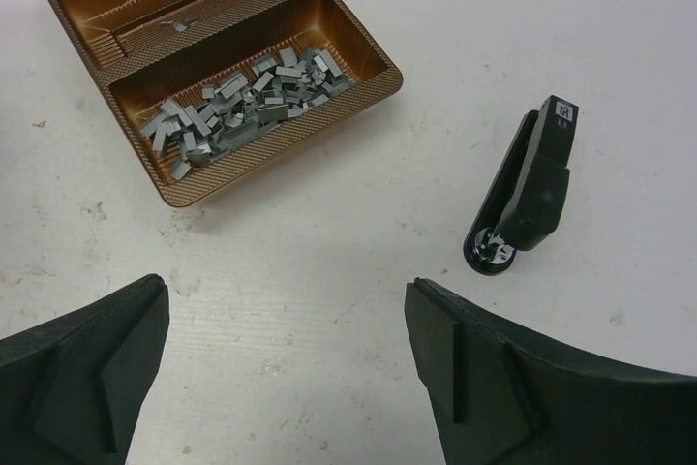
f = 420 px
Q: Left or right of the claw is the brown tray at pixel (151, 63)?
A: Left
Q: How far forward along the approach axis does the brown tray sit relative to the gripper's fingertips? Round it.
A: 8 inches
